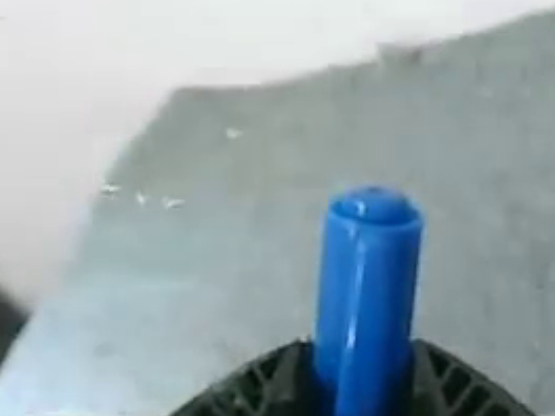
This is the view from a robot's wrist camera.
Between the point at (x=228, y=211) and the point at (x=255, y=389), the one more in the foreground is the point at (x=255, y=389).
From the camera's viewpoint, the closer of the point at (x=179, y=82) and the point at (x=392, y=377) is the point at (x=392, y=377).
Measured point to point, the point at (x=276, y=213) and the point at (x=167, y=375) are 11.8 centimetres apart.
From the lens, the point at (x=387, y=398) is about 12.2 centimetres away.
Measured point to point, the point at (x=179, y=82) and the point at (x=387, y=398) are 72.3 centimetres apart.
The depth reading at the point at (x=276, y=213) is 60.3 centimetres.
